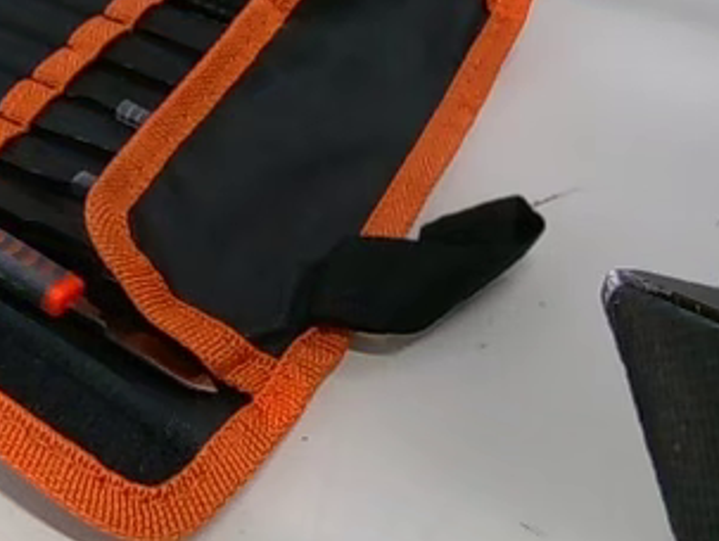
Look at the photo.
Of point (546, 518) and point (162, 188), nearest the camera position is point (546, 518).
The distance between the camera and point (162, 17) comes out to 24.6 centimeters.
The scene depth at point (568, 193) is 23.1 centimeters.
Point (580, 212) appears at a camera distance of 22.7 centimeters.
Between point (511, 10) and point (679, 340), the one that lies farther from the camera is point (511, 10).
A string stretched from point (162, 17) to point (546, 518) would measure 15.9 centimeters.
